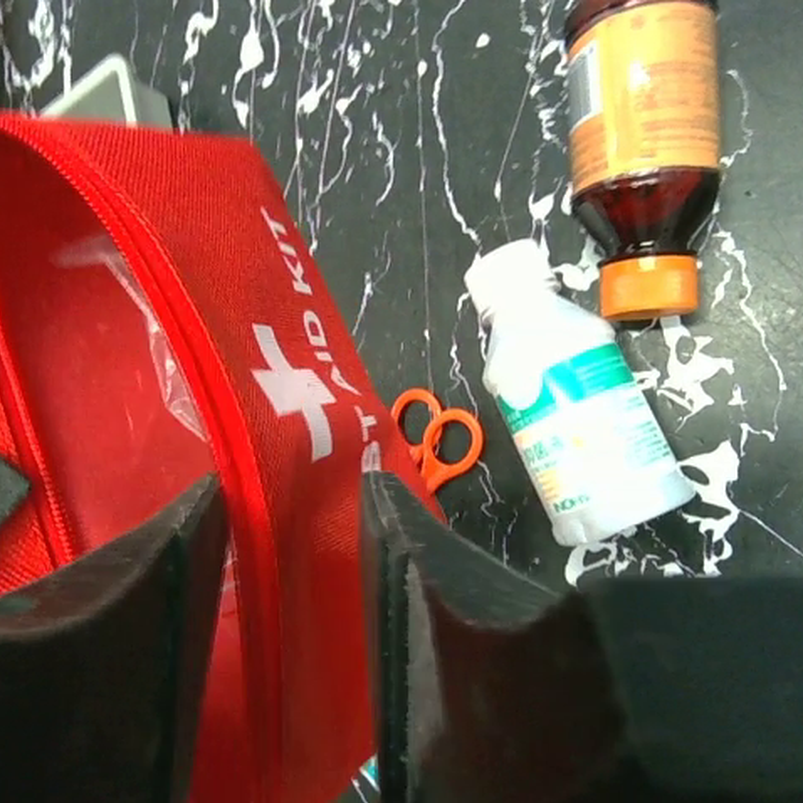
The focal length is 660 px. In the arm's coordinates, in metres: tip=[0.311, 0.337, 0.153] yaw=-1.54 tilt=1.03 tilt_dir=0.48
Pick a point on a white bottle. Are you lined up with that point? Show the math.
White bottle: at (593, 449)
Spot straight below the gripper: (292, 483)
Error right in the picture ≈ 0.044 m
Error up in the picture ≈ 0.005 m
Picture right, in the arm's axes = (cos(yaw), sin(yaw)) = (cos(-1.54), sin(-1.54)) = (0.031, -1.000)
Picture up, in the arm's axes = (-sin(yaw), cos(yaw)) = (1.000, 0.031)
Move = error right × picture right + error up × picture up = 0.044 × (0.031, -1.000) + 0.005 × (1.000, 0.031) = (0.006, -0.044) m
Target = tip + move = (0.311, 0.337) + (0.006, -0.044) = (0.317, 0.293) m
Distance to move = √(0.006² + (-0.044)²) = 0.044 m
Lined up (within 0.02 m)? 0.044 ≥ 0.02, so no
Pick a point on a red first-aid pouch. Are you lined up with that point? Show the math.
Red first-aid pouch: at (94, 303)
Spot straight below the gripper: (292, 483)
Error right in the picture ≈ -0.051 m
Error up in the picture ≈ 0.044 m
Picture right, in the arm's axes = (cos(yaw), sin(yaw)) = (cos(-1.54), sin(-1.54)) = (0.031, -1.000)
Picture up, in the arm's axes = (-sin(yaw), cos(yaw)) = (1.000, 0.031)
Move = error right × picture right + error up × picture up = -0.051 × (0.031, -1.000) + 0.044 × (1.000, 0.031) = (0.042, 0.052) m
Target = tip + move = (0.311, 0.337) + (0.042, 0.052) = (0.353, 0.389) m
Distance to move = √(0.042² + 0.052²) = 0.067 m
Lined up (within 0.02 m)? 0.067 ≥ 0.02, so no
